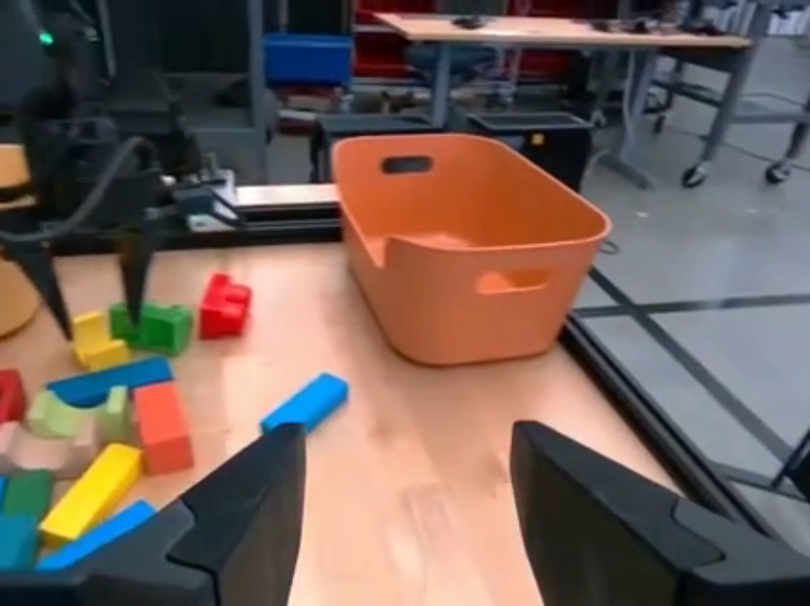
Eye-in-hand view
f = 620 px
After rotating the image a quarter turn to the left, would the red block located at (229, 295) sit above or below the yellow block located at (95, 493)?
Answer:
above
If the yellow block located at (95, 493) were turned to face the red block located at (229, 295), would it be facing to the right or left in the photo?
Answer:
right
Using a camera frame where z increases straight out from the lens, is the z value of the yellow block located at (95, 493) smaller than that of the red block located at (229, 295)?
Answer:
yes
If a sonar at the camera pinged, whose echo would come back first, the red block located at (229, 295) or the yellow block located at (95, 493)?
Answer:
the yellow block
